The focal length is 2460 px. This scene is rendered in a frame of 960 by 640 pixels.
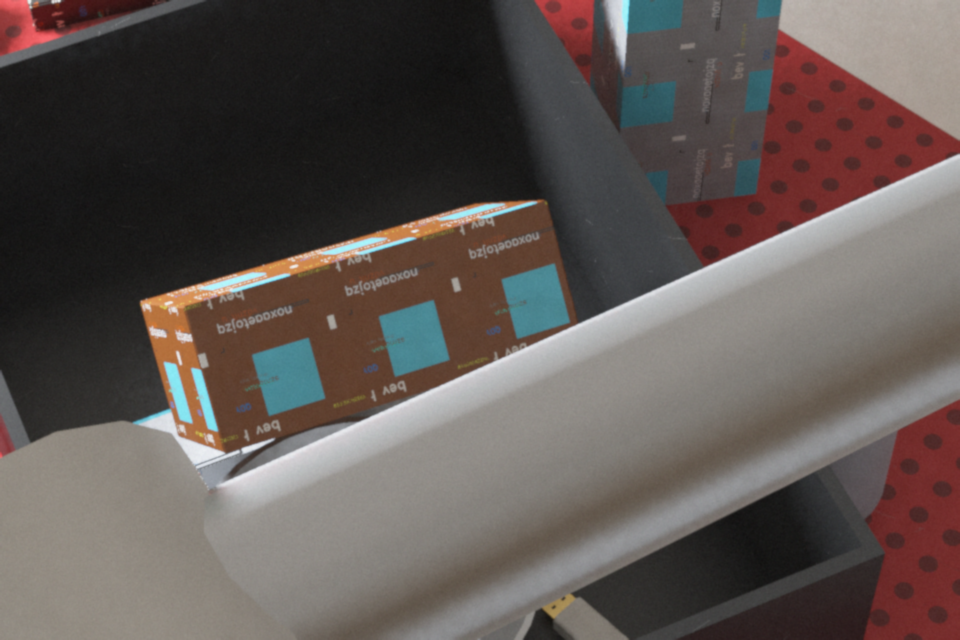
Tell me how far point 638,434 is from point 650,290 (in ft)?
1.742

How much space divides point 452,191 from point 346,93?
7.5 cm

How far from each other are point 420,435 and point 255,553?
52mm

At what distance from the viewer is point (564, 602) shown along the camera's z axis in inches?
43.01

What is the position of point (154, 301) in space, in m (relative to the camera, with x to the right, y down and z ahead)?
(-0.139, -0.008, 1.055)

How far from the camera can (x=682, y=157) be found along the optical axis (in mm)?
1211

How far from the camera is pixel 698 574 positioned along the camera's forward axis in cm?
110.9

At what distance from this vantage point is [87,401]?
1.166m

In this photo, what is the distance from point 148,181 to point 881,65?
4.647 feet

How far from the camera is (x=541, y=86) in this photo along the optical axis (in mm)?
1171

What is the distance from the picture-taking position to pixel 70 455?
559 millimetres

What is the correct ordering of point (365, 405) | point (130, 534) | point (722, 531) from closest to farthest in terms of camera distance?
point (130, 534), point (365, 405), point (722, 531)

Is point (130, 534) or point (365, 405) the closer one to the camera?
point (130, 534)

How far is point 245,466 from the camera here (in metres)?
1.085

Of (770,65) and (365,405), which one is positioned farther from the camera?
(770,65)

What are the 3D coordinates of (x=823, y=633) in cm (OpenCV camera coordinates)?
(14.1, 12.9, 101.5)

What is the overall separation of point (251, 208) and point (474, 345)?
0.792ft

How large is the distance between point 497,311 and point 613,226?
12.7cm

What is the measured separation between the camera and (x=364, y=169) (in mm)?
1248

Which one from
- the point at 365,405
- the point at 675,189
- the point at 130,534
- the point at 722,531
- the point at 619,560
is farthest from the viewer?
the point at 675,189

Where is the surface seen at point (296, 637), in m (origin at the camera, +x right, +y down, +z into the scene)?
(-0.041, 0.072, 0.557)

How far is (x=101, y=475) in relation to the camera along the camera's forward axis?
1.830 ft

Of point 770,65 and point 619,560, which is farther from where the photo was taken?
point 770,65
